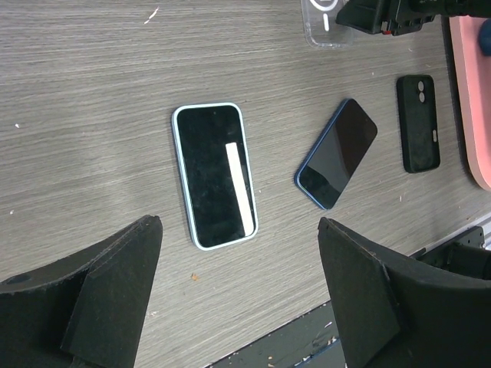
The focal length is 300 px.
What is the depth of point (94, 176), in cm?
27.6
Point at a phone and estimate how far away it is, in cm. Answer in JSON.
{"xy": [209, 130], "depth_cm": 31.3}
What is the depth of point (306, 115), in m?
0.381
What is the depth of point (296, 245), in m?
0.380
